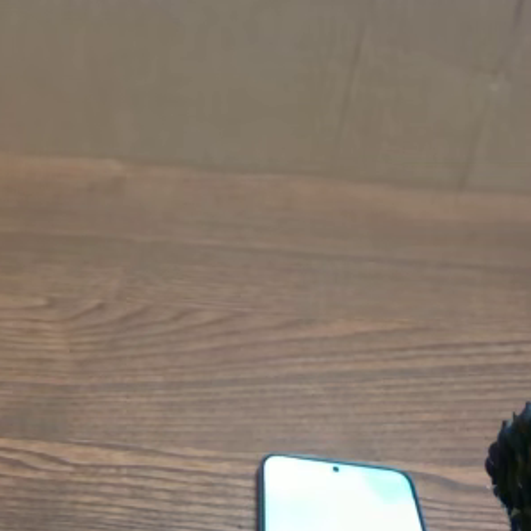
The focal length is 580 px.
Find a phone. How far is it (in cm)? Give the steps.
Position in the image: (339, 508)
Edge pixels: (259, 507), (419, 507)
Size in the image = 419 - 259 = 160 px
Real size ≈ 7.7 cm
Depth = focal length * real size / size in the image = 580 * 7.7 / 160 = 27.9 cm
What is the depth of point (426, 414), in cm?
33.6
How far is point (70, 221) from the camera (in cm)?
49.5
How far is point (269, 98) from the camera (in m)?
0.593
